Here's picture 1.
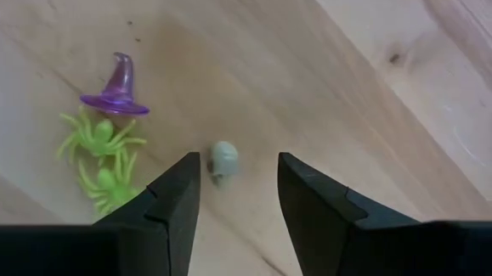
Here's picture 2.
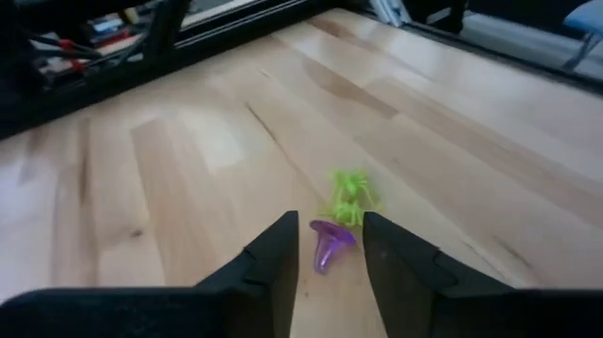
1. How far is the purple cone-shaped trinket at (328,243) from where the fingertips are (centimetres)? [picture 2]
4.2 cm.
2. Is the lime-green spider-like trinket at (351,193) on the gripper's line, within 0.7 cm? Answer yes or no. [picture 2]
No.
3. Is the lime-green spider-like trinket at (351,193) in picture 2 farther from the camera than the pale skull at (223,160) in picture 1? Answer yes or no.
Yes.
